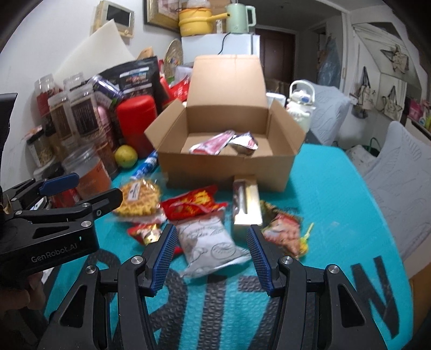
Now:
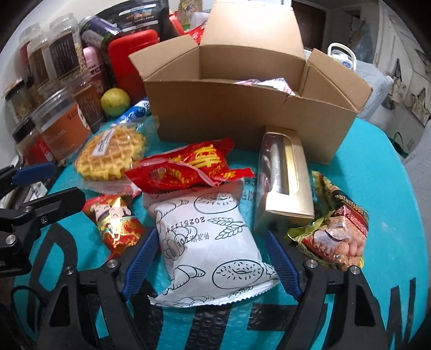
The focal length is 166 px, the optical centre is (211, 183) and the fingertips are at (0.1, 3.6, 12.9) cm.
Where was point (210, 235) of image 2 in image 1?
[208, 233]
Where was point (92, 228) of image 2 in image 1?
[135, 245]
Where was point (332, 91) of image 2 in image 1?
[283, 138]
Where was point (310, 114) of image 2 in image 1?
[261, 164]
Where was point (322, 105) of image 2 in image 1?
[268, 157]
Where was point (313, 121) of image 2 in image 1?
[264, 167]
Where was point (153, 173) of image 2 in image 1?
[175, 209]
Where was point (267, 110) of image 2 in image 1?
[234, 166]
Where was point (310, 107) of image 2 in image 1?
[260, 160]
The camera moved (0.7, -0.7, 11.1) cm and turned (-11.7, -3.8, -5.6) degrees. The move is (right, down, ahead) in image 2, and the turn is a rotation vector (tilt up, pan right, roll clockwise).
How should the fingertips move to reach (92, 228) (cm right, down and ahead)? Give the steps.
Same point in image 1: (135, 245)
Lens distortion: too large to triangulate
Estimated depth: about 13.3 cm
Right of the camera: about -12.1 cm
Down from the camera: about 4.6 cm
Offset = (right, down, depth) - fingertips = (-12.1, 4.6, 13.3) - (0.1, 3.6, 12.9) = (-12.2, 1.0, 0.4) cm
If I closed now, would that point be between the fingertips? no
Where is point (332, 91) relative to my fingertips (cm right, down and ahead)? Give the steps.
Same point in image 1: (283, 138)
Lens distortion: too large to triangulate
Estimated depth: about 16.2 cm
Right of the camera: about 17.2 cm
Down from the camera: about -13.1 cm
Offset = (right, down, depth) - fingertips = (17.2, -13.1, 16.2) - (0.1, 3.6, 12.9) = (17.1, -16.7, 3.3) cm
If I closed now, would that point be between the fingertips? no
